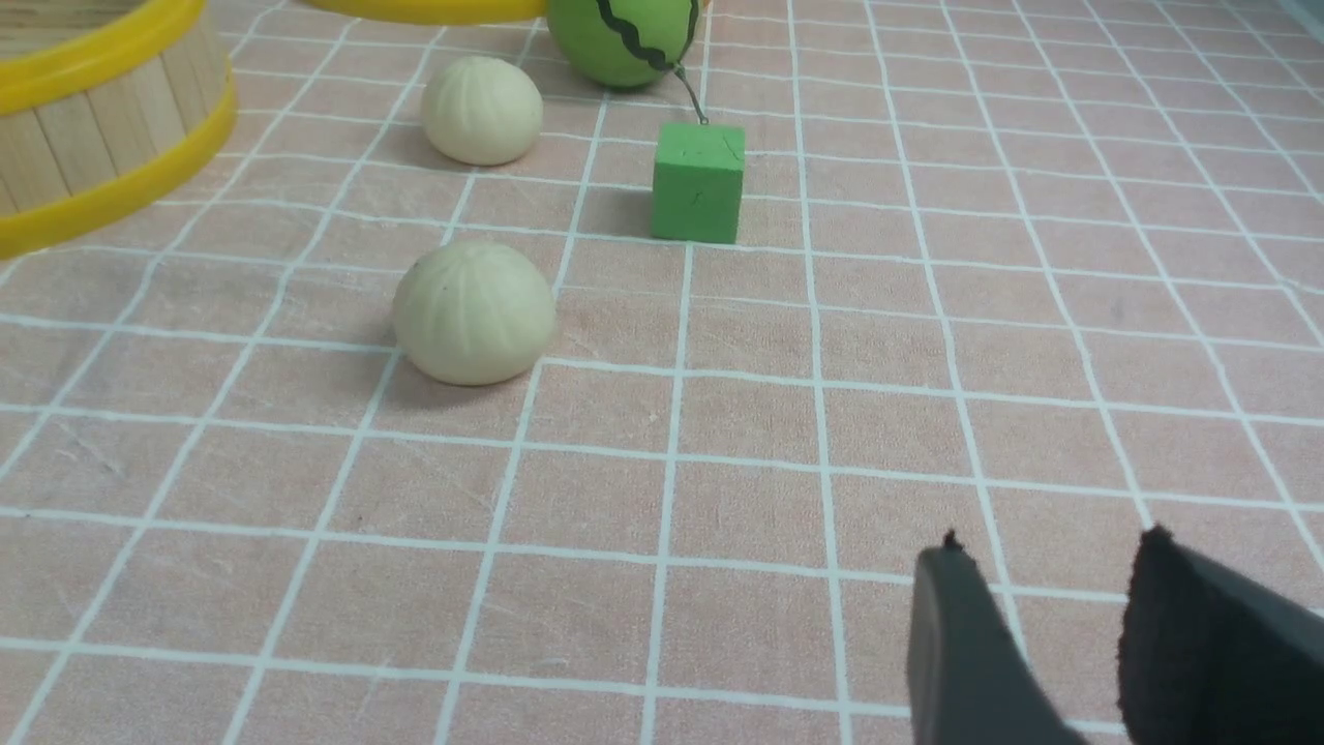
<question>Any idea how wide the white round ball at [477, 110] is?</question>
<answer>5.3 cm</answer>
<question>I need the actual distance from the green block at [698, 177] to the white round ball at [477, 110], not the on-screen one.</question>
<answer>11.2 cm</answer>
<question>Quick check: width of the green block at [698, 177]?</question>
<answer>3.6 cm</answer>
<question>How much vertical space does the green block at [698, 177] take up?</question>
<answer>3.5 cm</answer>
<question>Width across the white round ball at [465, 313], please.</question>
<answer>5.3 cm</answer>
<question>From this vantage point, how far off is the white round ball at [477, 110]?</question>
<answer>41.7 cm</answer>
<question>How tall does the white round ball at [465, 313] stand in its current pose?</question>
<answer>4.1 cm</answer>
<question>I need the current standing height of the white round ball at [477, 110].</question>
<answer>3.8 cm</answer>
